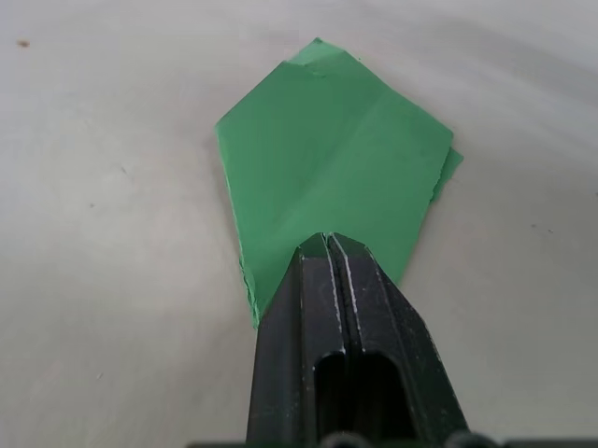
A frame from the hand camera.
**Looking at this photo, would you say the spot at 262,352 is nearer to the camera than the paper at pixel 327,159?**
yes

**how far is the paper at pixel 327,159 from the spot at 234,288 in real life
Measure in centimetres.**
approximately 5 centimetres

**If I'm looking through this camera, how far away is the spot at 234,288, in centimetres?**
approximately 10 centimetres

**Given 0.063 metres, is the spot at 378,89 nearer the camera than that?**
no

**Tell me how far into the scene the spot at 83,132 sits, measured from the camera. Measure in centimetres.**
approximately 13 centimetres

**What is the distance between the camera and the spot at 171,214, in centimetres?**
approximately 11 centimetres

